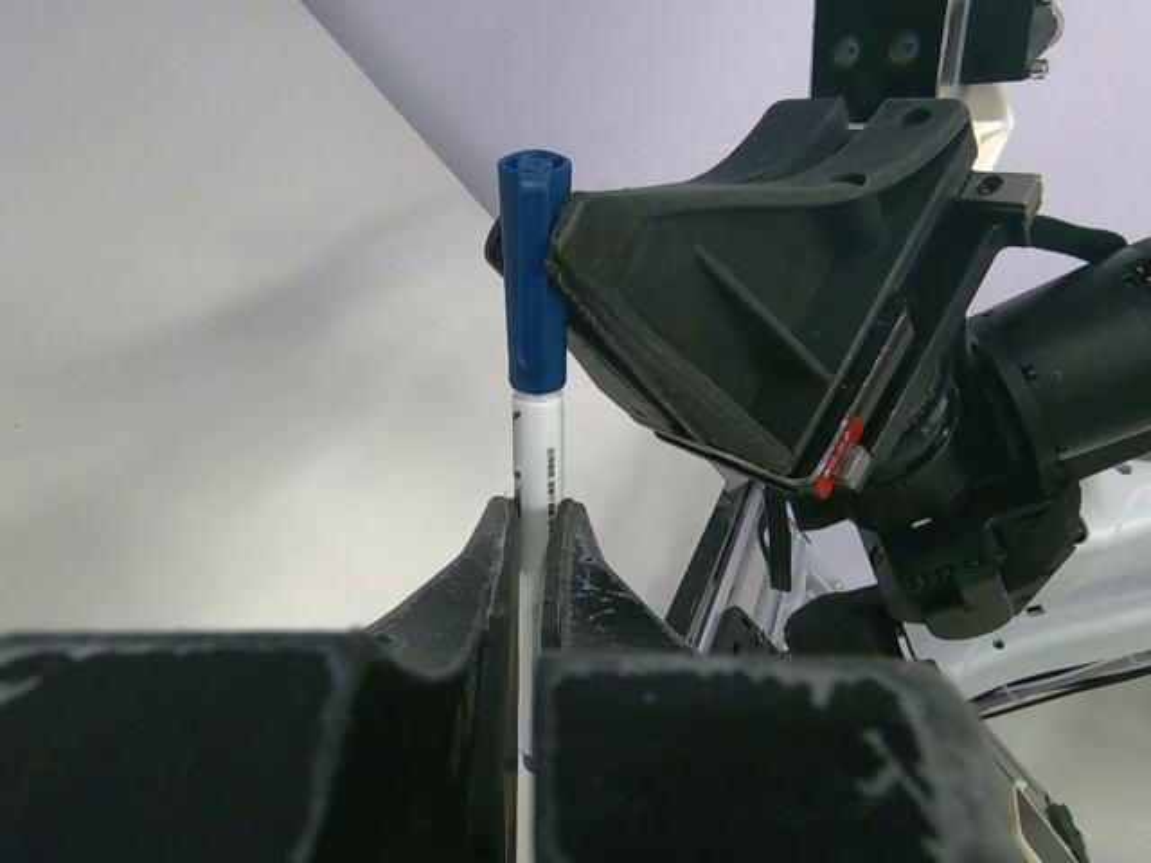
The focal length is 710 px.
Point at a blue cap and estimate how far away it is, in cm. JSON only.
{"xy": [533, 175], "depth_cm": 11.5}
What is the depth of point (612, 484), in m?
0.57
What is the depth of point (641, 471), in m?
0.61
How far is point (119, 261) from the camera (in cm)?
37.1
